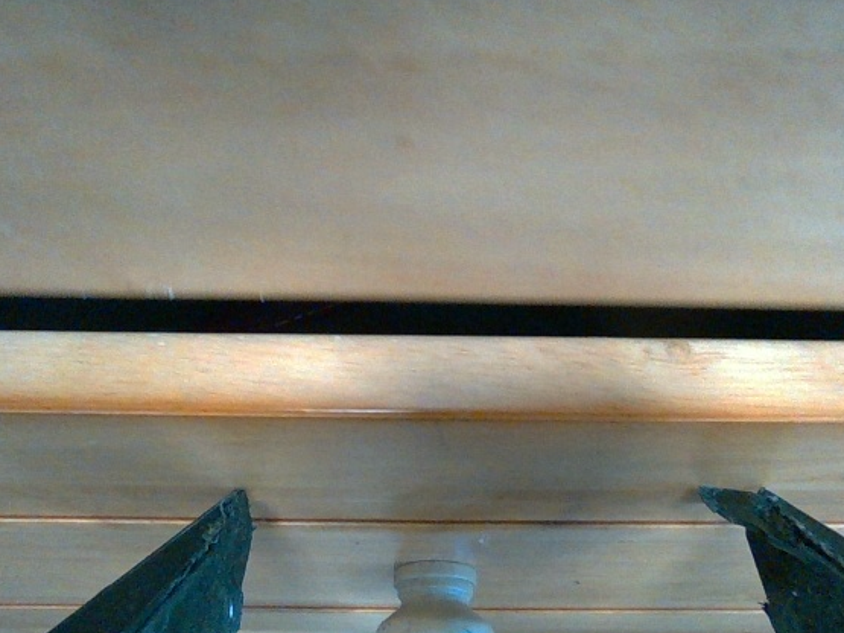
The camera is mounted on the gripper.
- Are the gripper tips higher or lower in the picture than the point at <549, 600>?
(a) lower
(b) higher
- b
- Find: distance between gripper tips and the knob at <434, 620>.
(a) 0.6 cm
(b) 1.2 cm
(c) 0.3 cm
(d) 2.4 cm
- d
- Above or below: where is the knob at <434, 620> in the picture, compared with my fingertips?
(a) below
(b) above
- a
